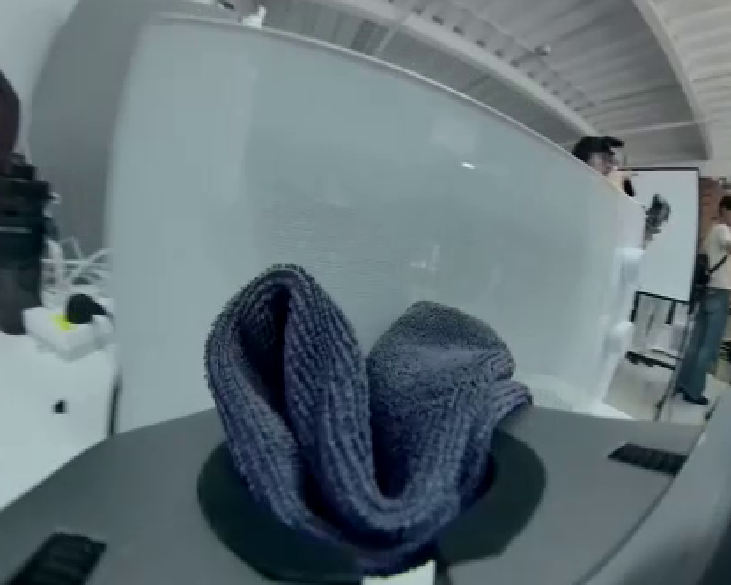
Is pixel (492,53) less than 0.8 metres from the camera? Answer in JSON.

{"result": false}

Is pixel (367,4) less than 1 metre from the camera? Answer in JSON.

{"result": false}

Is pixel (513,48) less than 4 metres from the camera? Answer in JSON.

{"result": true}

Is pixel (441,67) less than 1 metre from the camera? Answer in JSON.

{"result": false}

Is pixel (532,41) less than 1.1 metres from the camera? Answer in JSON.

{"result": false}

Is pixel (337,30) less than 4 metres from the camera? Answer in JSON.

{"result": true}

